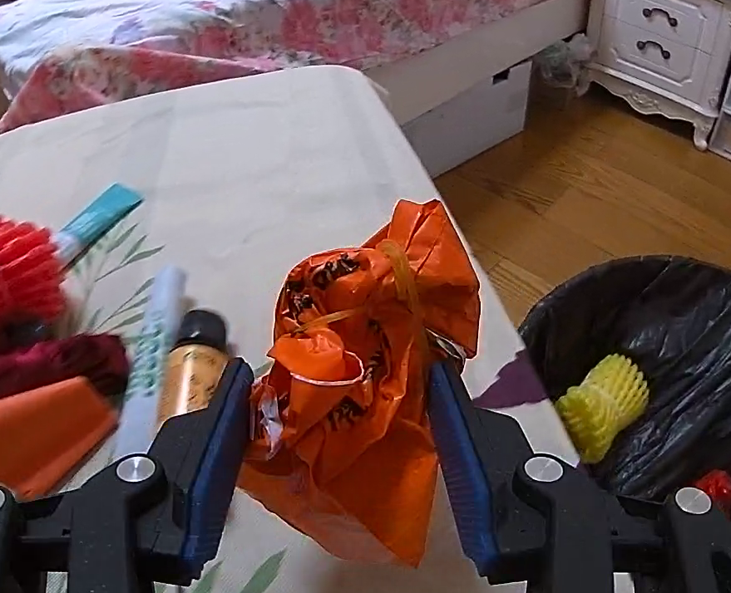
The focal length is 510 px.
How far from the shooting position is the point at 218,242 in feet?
0.80

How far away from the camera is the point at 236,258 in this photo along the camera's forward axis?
0.767 feet

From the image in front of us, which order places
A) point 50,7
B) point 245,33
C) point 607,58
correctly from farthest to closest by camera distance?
point 607,58 → point 50,7 → point 245,33

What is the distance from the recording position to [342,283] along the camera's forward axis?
11.6 cm

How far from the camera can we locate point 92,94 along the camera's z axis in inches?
18.88

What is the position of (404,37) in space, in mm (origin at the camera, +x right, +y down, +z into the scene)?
(79, -494, 895)

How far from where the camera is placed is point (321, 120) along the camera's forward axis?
31.7 centimetres

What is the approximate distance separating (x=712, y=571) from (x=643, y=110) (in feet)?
6.04

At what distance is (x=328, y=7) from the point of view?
73.1 cm

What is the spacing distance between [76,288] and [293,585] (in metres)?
0.17

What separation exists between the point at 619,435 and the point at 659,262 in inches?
4.83

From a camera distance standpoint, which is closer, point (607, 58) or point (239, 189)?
point (239, 189)

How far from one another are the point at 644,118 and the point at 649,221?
60.2 centimetres

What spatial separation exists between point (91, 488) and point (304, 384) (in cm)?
4.7

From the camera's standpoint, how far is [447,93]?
1.11m

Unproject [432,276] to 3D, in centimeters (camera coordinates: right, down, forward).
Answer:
(1.6, -0.5, 12.0)

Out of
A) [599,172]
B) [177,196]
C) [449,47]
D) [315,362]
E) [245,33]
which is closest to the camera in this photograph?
[315,362]

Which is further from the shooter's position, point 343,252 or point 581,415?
point 581,415

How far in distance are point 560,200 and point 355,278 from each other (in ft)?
4.17

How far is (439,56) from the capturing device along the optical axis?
1013 mm

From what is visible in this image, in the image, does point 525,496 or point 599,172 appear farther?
point 599,172

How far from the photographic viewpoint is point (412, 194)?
26.1 centimetres

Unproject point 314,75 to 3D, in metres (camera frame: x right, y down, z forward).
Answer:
(-0.038, -0.169, 0.368)
